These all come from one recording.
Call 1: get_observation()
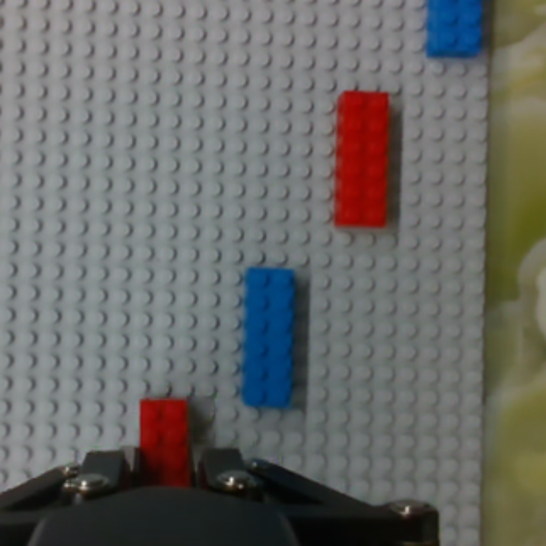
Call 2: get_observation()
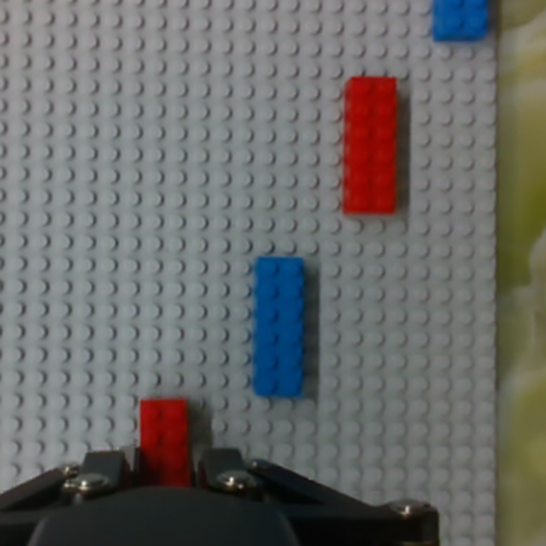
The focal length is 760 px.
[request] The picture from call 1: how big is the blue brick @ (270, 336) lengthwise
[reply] Around 47 mm long.
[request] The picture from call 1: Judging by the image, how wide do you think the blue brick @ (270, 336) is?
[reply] That'd be about 17 mm.
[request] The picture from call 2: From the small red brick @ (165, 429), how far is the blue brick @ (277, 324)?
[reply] ~52 mm
